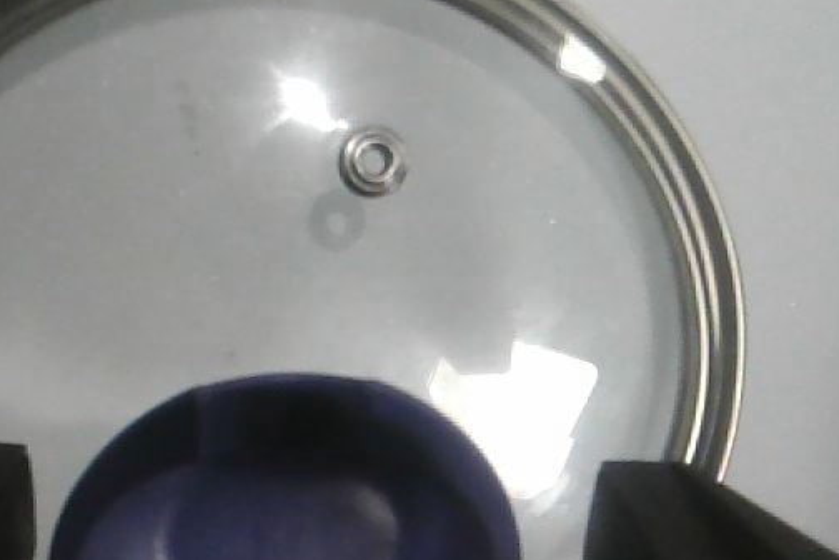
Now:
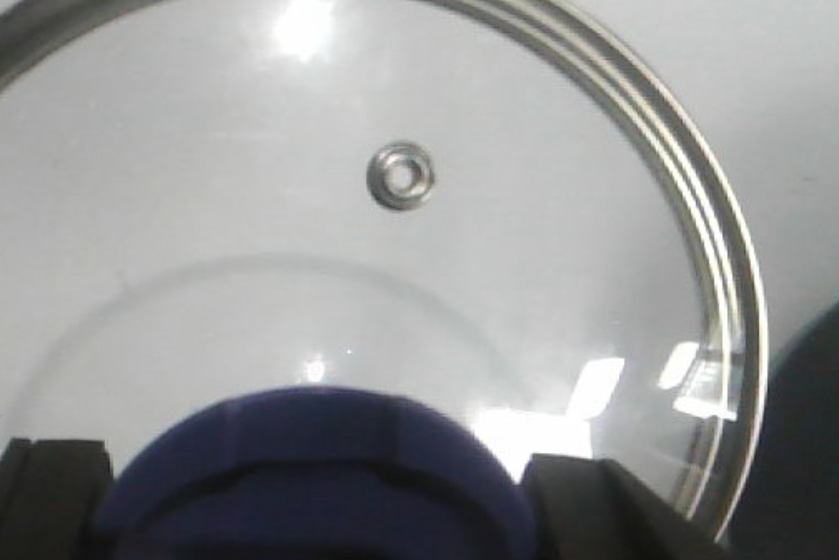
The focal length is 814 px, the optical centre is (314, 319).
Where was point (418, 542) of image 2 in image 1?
moved
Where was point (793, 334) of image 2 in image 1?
out of view
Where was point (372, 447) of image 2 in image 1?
moved
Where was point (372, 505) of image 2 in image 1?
moved
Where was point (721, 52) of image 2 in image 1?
out of view
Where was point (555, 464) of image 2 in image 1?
on the gripper
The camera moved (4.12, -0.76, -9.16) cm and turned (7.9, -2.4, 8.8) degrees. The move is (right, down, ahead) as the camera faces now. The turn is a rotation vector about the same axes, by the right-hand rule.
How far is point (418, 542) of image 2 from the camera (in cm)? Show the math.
Same point in image 1: it moved, so can't triangulate
Depth: about 9.5 cm
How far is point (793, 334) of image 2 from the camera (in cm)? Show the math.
Same point in image 1: out of view, so can't triangulate
Depth: about 25.7 cm
